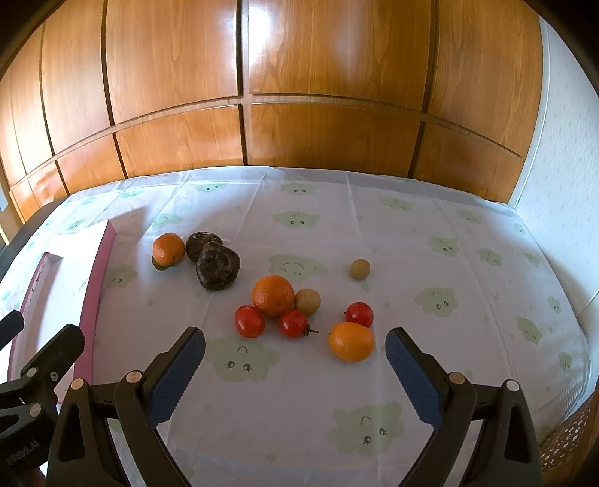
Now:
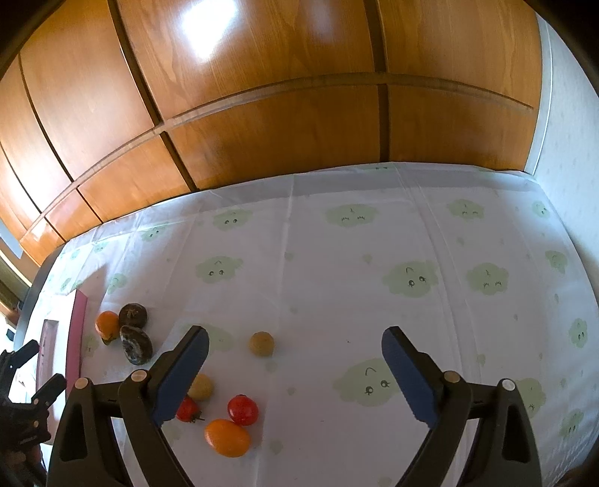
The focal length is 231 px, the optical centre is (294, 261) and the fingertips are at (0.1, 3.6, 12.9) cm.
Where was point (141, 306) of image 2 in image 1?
[216, 236]
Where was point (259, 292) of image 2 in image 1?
[342, 238]
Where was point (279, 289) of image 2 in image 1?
[360, 237]
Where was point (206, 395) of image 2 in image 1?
[317, 306]
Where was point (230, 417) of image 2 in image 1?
[353, 319]
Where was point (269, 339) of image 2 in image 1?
[367, 265]
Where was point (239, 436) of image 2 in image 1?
[366, 335]
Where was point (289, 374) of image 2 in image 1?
[383, 293]
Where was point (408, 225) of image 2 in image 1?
[434, 217]
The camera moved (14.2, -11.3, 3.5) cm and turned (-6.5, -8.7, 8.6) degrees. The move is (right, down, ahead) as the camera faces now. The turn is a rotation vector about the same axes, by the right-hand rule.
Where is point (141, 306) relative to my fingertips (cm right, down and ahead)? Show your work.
In image 1: (216, 236)
Lens distortion: too large to triangulate
Depth ≈ 25.5 cm
Right of the camera ≈ -20.5 cm
Down from the camera ≈ 6.0 cm
Offset = (right, down, depth) - fingertips = (-20.5, 6.0, 25.5) - (0.1, 3.6, 12.9) = (-20.6, 2.4, 12.6) cm
Between the fingers? no
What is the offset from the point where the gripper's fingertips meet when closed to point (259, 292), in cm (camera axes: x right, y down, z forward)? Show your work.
In image 1: (342, 238)
Lens distortion: small
Without the rotation = (342, 238) rotated by (6.5, 8.7, -8.6) degrees = (375, 199)
Shift in x = 375 - 259 = 116 px
Pixels from centre = 375 - 294 = 81 px
Depth = (focal length * move right - pixels from centre * move ahead) / shift = (231 * 14.2 - 81 * 3.5) / 116 = (3280.2 - 283.5) / 116 = 2996.7 / 116 = 25.8 cm
Right of the camera ≈ -4.1 cm
Down from the camera ≈ 3.5 cm
Offset = (right, down, depth) - fingertips = (-4.1, 3.5, 25.8) - (0.1, 3.6, 12.9) = (-4.2, -0.1, 12.9) cm
Between the fingers? no
